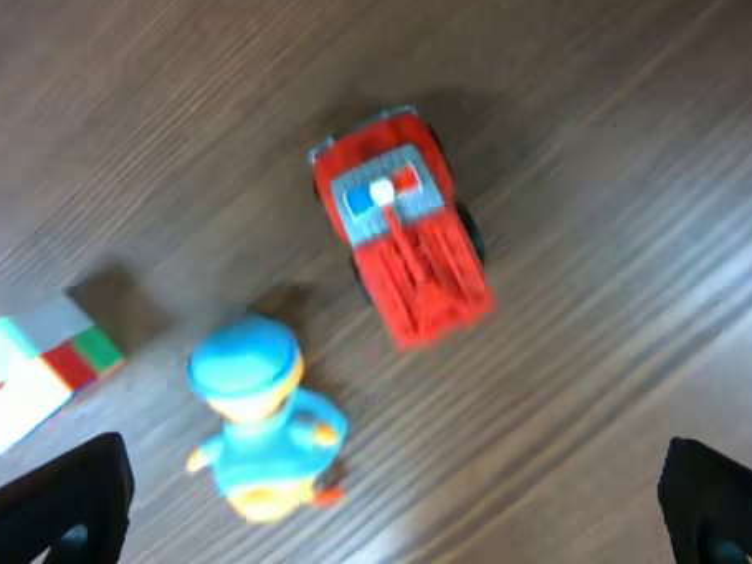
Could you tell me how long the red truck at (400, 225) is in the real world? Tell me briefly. About 9.4 centimetres, I think.
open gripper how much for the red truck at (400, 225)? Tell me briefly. Approximately 4.9 centimetres.
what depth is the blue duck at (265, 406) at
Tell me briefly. 26.0 centimetres or so.
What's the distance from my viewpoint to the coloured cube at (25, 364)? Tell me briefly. 24.7 centimetres.
